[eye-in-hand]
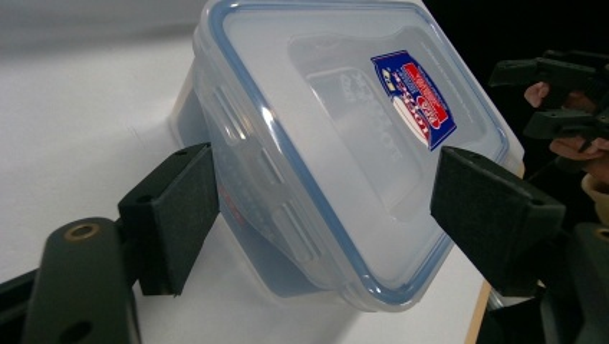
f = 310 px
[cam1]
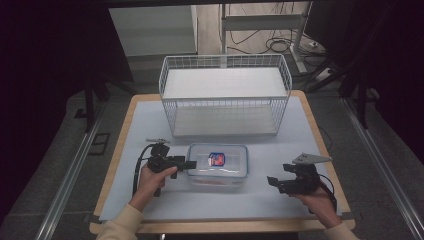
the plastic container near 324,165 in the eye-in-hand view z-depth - 10.1 cm.
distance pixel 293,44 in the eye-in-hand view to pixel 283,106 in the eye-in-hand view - 3.1 cm.
